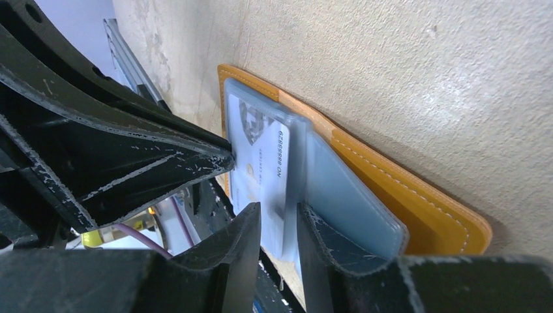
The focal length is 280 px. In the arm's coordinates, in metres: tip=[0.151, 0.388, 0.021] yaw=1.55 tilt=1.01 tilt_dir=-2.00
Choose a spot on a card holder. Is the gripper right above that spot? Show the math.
Card holder: pixel (418, 203)
Going straight down, the gripper lands at: (281, 209)
Offset right in the picture ≈ 0.064 m
Offset up in the picture ≈ 0.038 m
Picture right, in the arm's axes = (cos(yaw), sin(yaw)) = (cos(1.55), sin(1.55)) = (0.021, 1.000)
Picture up, in the arm's axes = (-sin(yaw), cos(yaw)) = (-1.000, 0.021)
Move = offset right × picture right + offset up × picture up = 0.064 × (0.021, 1.000) + 0.038 × (-1.000, 0.021) = (-0.037, 0.065) m
New position = tip + move = (0.151, 0.388) + (-0.037, 0.065) = (0.114, 0.453) m
Distance to move = √((-0.037)² + 0.065²) = 0.075 m
Lined up (within 0.02 m)? 0.075 ≥ 0.02, so no
